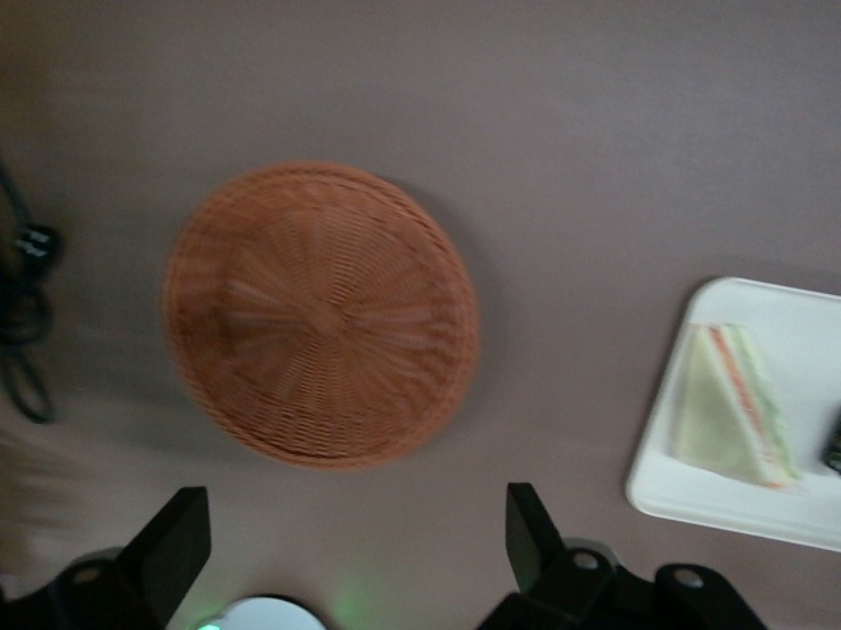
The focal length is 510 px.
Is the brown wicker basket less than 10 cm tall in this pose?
Yes
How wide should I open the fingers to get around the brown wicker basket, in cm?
28.6
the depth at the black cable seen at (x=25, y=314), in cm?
54.2
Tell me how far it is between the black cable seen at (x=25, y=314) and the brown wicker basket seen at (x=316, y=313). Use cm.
32.2
